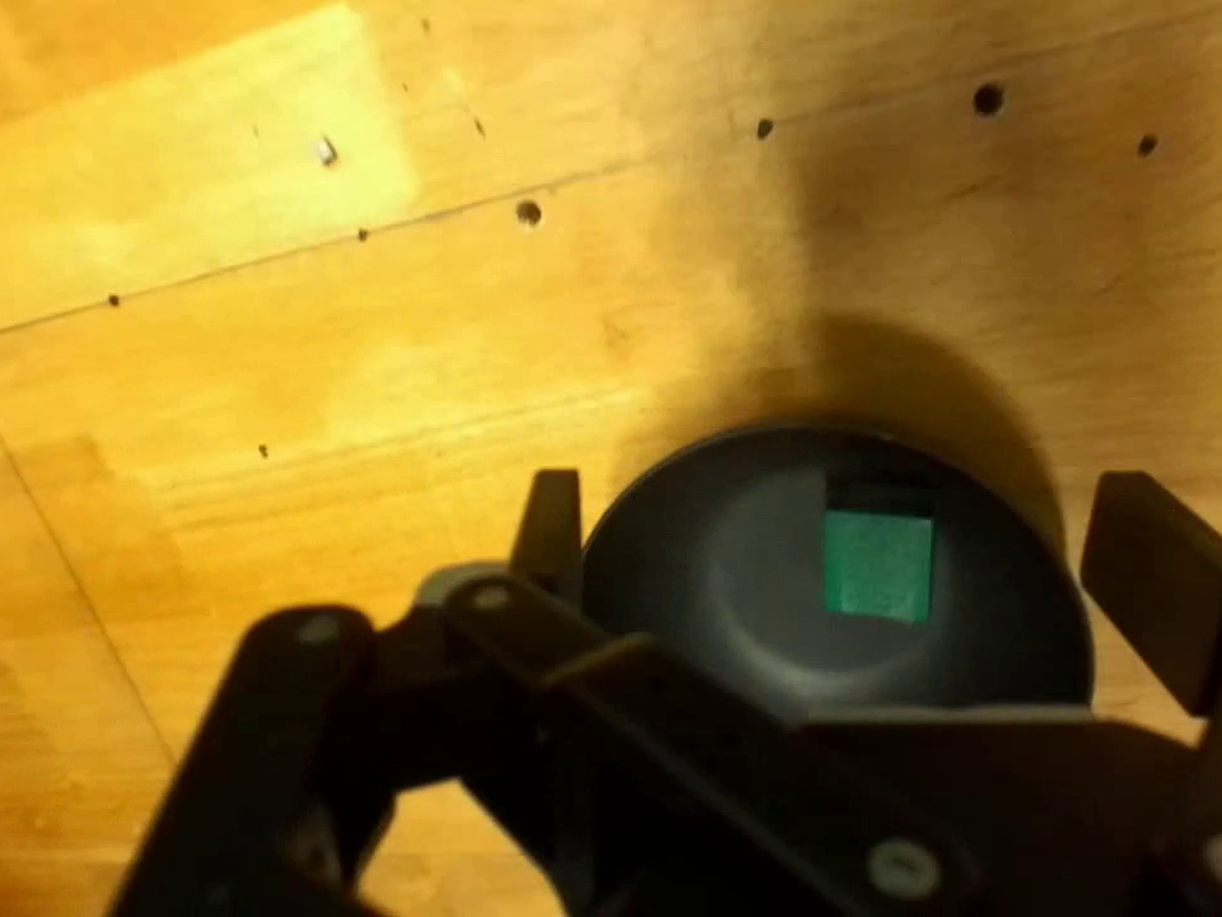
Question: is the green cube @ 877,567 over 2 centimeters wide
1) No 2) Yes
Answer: 2)

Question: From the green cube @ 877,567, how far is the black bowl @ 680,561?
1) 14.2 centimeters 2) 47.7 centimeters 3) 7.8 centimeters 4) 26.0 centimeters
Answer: 3)

